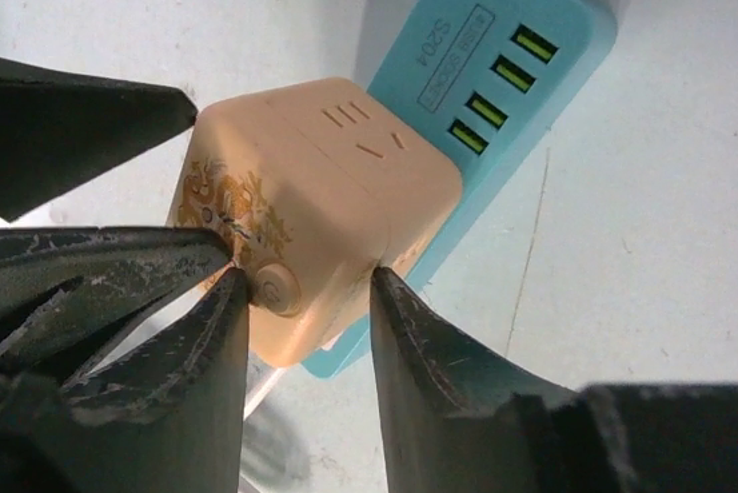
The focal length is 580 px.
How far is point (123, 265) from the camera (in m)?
0.130
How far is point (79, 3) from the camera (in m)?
0.281
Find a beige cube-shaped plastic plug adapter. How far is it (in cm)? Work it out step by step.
Location: (315, 181)
Edges: (206, 109), (370, 273)
Apparent span = sqrt((370 - 206)**2 + (273 - 109)**2) = 232 px
True span ~ 5.5 cm
Distance from the camera = focal length * true span / apparent span = 580 * 5.5 / 232 = 13.8 cm
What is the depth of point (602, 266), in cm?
17.2
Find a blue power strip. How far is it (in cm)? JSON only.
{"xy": [503, 43], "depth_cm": 14.2}
